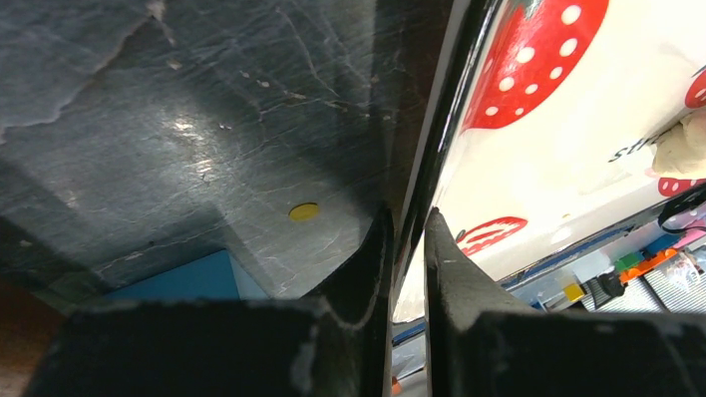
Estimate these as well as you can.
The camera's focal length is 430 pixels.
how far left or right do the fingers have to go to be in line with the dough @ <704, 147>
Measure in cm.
Right by 14cm.
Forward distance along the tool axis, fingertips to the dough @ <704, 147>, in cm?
~5cm.
